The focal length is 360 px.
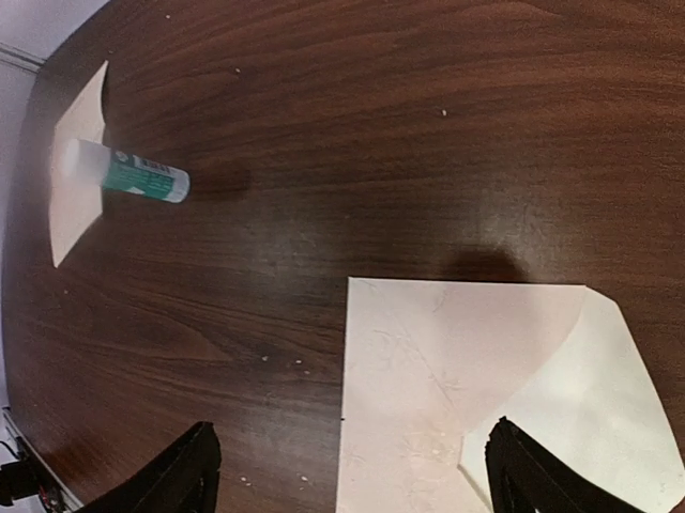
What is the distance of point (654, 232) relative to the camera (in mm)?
124

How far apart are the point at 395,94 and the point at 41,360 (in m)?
0.55

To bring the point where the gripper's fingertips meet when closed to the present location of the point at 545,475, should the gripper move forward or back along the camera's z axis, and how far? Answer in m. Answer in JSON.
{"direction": "back", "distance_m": 0.032}

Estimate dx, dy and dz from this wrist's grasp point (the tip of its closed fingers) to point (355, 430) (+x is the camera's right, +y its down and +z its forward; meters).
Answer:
(0.003, 0.039, 0.085)

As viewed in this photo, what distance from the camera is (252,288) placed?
21.1 centimetres

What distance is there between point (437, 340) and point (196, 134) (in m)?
0.22

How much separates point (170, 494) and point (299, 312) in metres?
0.14

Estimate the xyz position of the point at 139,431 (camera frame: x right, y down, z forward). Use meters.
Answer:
(-0.183, 0.156, 0.257)

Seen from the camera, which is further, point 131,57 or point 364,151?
point 131,57

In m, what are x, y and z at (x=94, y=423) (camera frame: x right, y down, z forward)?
(-0.273, 0.183, 0.296)

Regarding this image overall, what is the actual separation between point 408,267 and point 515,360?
6.8 centimetres

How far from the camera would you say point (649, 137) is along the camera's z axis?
126 mm

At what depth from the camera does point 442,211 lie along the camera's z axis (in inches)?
6.62

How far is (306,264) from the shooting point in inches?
7.75

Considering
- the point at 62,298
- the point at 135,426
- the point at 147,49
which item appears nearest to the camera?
the point at 135,426

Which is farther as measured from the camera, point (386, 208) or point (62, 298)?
point (62, 298)

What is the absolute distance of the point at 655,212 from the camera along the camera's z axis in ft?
0.41

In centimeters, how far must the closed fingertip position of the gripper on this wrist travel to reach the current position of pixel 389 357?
8.4

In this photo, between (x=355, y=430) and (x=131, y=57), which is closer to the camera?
(x=355, y=430)

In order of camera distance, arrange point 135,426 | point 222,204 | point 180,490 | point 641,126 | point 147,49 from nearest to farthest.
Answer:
point 180,490, point 641,126, point 222,204, point 135,426, point 147,49

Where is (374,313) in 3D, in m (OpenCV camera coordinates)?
(0.013, 0.030, 0.178)

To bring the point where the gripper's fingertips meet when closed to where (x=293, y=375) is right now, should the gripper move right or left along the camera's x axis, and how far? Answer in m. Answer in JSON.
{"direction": "left", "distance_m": 0.032}

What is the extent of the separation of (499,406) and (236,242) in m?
0.17

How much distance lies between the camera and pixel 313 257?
0.20 metres

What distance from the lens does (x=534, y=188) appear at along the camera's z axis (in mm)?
150

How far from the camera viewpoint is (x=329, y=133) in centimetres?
19.7

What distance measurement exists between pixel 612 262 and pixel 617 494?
11.6 cm
